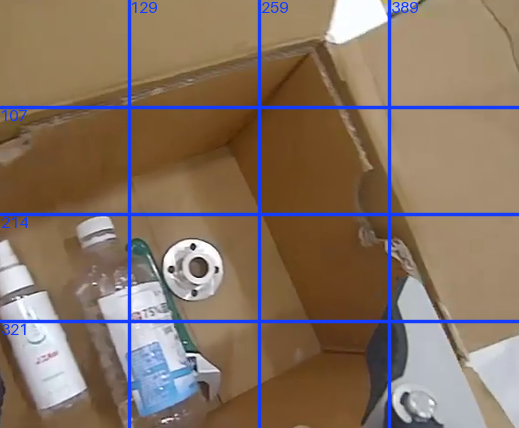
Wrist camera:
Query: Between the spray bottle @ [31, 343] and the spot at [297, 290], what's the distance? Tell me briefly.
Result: Roughly 25.0 centimeters.
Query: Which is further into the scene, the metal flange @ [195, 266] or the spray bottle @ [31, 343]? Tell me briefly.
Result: The metal flange, by depth.
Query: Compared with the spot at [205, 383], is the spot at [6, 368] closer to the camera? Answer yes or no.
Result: yes
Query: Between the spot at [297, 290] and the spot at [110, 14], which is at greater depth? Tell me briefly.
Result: Looks like the spot at [297, 290].
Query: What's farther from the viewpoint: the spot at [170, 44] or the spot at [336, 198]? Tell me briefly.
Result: Looks like the spot at [336, 198].
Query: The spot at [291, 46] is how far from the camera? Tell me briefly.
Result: About 30.6 centimeters from the camera.
